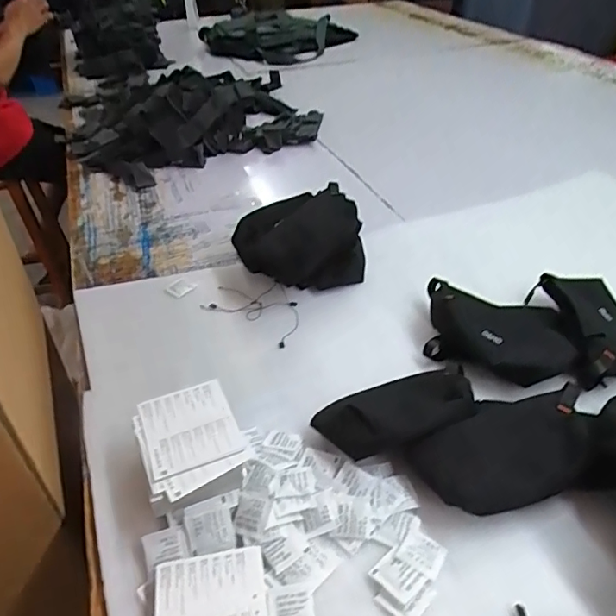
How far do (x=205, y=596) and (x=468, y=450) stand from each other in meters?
0.290

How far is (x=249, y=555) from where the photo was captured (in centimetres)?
47.0

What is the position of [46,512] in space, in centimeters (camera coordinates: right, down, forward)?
(-26.1, 20.4, 51.4)

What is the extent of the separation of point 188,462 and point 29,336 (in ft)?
2.256

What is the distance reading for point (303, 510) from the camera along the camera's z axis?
0.506 meters

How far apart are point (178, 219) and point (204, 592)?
2.464 feet

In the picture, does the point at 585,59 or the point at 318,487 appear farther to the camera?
the point at 585,59

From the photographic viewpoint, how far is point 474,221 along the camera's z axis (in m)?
1.098

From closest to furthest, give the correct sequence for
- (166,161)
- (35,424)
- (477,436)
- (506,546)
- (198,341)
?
1. (506,546)
2. (477,436)
3. (198,341)
4. (35,424)
5. (166,161)

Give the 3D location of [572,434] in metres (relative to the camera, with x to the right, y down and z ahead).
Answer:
(0.276, 0.132, 0.537)

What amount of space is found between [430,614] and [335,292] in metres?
0.475

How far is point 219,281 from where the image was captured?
859 millimetres

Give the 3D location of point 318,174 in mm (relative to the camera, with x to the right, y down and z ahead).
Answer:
(30, -369, 1426)

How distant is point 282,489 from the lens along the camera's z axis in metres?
0.514

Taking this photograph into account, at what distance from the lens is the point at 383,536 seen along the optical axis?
49.8cm

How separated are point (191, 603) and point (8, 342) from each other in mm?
782

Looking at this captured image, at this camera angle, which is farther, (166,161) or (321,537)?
(166,161)

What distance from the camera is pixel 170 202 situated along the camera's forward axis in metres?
1.101

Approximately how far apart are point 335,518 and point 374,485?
5.3 centimetres

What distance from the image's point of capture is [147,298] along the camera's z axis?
2.718 feet

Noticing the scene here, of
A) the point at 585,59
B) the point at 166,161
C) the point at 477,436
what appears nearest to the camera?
the point at 477,436

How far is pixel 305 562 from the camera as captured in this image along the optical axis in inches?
18.75

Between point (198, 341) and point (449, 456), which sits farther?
point (198, 341)
